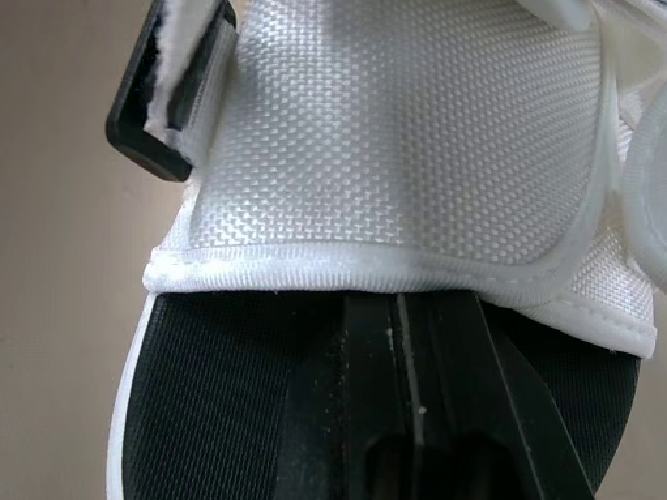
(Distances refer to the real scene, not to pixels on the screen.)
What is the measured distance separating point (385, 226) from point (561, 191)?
3.9 cm

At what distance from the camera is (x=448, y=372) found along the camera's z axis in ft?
0.201

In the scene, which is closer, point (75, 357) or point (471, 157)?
point (471, 157)

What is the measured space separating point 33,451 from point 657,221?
0.464ft

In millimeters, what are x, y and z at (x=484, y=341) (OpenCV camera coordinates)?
(19, 11, 64)

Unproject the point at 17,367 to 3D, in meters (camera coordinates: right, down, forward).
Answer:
(-0.076, 0.028, 0.126)

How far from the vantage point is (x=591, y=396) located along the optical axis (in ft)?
0.306

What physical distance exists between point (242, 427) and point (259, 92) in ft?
0.176

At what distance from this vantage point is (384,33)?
80 millimetres

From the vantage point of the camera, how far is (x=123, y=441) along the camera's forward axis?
0.084 metres

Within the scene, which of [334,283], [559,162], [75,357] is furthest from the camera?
[75,357]

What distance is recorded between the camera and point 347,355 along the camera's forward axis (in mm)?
63

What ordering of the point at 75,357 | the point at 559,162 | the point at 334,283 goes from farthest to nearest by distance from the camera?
1. the point at 75,357
2. the point at 559,162
3. the point at 334,283

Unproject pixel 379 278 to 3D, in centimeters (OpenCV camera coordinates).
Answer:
(0.6, 0.4, 6.9)

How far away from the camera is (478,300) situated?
2.78 inches

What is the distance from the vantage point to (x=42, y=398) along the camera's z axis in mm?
124

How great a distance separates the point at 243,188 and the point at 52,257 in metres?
0.088

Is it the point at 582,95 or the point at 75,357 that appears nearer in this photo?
the point at 582,95

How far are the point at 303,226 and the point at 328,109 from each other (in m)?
0.019

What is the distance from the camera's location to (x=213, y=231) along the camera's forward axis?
7.8cm

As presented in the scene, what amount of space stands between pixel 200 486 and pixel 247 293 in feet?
0.102

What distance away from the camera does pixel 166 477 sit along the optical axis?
81 millimetres
